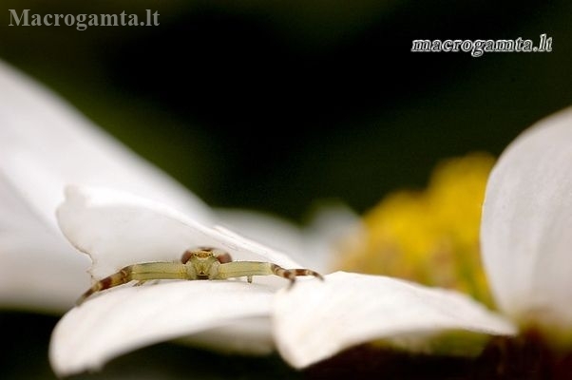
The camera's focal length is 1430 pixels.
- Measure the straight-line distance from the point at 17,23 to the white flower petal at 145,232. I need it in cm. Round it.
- 3cm
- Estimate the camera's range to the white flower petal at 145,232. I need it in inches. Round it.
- 3in
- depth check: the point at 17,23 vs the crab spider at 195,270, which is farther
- The point at 17,23
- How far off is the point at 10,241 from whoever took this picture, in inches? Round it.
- 3in
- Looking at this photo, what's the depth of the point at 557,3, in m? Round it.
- 0.10m
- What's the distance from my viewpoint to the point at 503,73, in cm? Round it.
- 9cm
